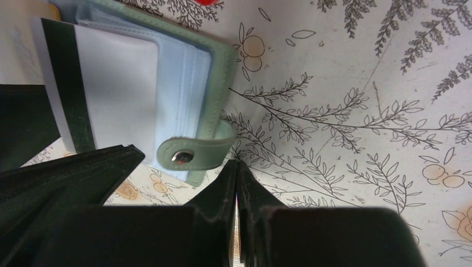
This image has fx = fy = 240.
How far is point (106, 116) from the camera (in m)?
0.137
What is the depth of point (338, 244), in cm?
3.0
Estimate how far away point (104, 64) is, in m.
0.118
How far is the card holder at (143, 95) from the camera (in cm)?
11.6
